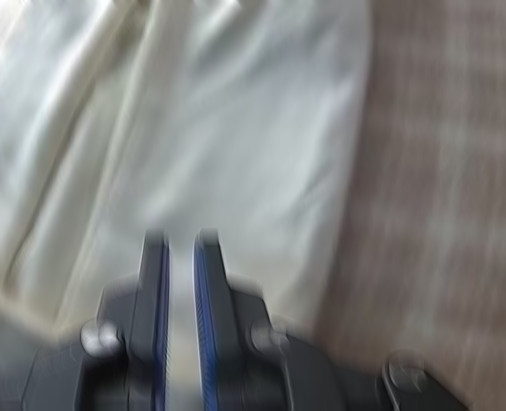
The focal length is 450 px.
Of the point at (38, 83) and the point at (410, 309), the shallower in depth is the point at (410, 309).
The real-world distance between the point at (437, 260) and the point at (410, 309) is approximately 1.9 centimeters.
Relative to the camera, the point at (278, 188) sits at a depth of 15.1 centimeters.
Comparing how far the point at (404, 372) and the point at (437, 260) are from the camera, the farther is the point at (437, 260).
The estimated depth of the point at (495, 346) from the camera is 13.1 centimeters.
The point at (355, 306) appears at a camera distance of 14.6 centimeters.
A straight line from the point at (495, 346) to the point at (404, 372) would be 8.4 centimeters long.
